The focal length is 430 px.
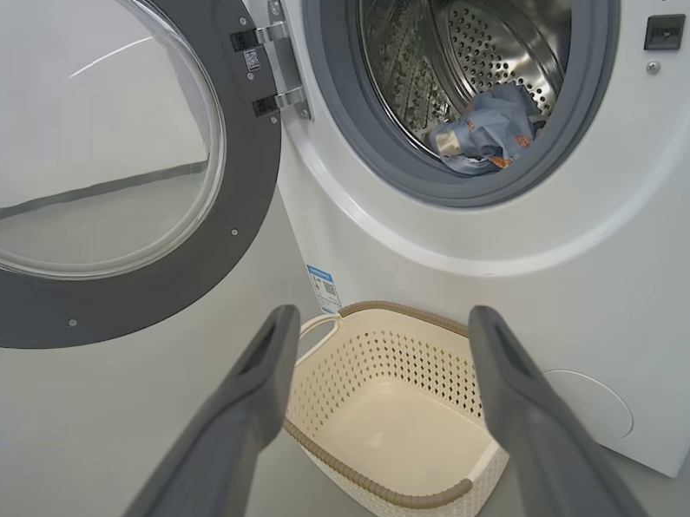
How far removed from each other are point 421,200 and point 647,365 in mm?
279

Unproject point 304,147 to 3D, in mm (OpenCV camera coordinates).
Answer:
(-54, -150, 573)

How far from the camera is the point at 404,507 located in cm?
35.6

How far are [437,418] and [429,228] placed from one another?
0.269m

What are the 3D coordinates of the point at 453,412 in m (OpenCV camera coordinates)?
(0.150, 0.212, 0.581)

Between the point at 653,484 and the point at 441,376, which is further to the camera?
the point at 441,376

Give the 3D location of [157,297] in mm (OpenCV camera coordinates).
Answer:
(-230, 47, 536)

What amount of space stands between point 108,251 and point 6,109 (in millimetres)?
165

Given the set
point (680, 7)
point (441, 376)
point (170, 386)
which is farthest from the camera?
point (170, 386)

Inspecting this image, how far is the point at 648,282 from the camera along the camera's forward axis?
33.1 cm

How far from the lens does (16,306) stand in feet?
1.513

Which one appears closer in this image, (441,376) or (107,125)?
(107,125)

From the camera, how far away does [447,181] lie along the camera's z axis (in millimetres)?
476

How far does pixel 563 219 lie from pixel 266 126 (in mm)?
351

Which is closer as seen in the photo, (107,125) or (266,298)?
(107,125)

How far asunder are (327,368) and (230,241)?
21.8 centimetres

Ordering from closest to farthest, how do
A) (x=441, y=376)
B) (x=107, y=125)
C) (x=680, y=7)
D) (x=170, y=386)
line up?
(x=680, y=7)
(x=107, y=125)
(x=441, y=376)
(x=170, y=386)

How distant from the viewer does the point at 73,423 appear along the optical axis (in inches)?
28.39

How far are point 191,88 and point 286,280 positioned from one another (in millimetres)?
550

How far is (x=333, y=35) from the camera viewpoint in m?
0.472

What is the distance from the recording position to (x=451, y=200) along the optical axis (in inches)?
17.90

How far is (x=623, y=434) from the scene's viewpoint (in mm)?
437

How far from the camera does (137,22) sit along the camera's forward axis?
41.1cm
